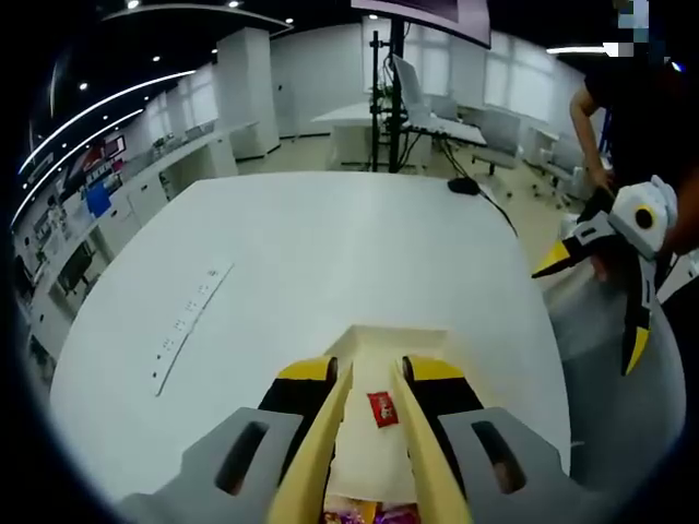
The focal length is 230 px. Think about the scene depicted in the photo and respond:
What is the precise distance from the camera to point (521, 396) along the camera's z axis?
202 millimetres

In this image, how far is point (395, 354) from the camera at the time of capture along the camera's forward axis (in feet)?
0.86

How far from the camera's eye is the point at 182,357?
246mm

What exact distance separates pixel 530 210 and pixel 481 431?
2.66 metres

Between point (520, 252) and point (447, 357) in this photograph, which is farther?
point (520, 252)

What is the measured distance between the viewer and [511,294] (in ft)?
1.06

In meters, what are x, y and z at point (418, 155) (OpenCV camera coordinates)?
(0.606, -1.189, 2.428)

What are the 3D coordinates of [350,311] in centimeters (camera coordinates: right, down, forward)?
(-2.3, 7.4, 31.9)

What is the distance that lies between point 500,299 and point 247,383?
38.6 centimetres

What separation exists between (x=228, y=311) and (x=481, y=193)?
0.67m

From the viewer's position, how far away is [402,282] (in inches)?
14.01

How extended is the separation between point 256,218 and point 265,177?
0.971 feet

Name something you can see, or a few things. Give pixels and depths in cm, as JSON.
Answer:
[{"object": "tray", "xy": [377, 344], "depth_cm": 27.0}]

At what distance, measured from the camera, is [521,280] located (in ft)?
1.13

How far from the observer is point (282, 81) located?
134.11 inches

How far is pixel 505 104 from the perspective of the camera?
3083mm

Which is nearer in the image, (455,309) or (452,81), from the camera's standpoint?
(455,309)

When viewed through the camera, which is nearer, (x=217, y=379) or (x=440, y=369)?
(x=440, y=369)
